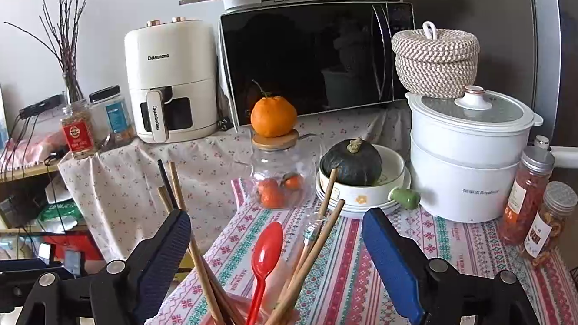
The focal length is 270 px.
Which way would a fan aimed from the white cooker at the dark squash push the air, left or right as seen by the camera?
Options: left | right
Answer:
left
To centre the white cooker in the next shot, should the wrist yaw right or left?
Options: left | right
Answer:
right
